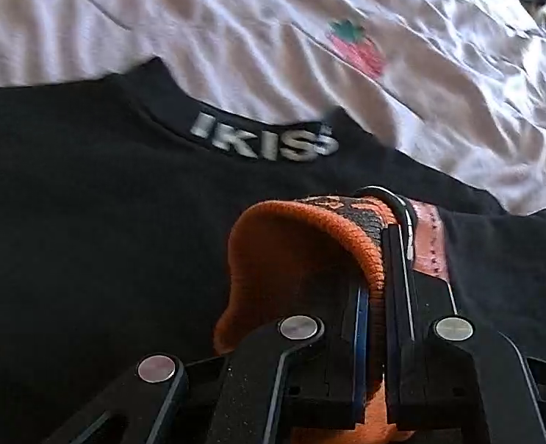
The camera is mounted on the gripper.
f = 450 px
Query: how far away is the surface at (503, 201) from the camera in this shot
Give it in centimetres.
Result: 33.1 centimetres.
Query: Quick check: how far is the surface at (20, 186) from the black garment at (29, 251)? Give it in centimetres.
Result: Best guess: 3.2 centimetres.
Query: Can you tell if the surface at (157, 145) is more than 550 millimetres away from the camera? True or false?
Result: False.
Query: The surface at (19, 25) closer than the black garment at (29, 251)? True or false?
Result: False.
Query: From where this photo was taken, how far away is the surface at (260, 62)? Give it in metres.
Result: Roughly 0.310 metres from the viewpoint.
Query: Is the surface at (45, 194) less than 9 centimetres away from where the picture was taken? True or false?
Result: False.
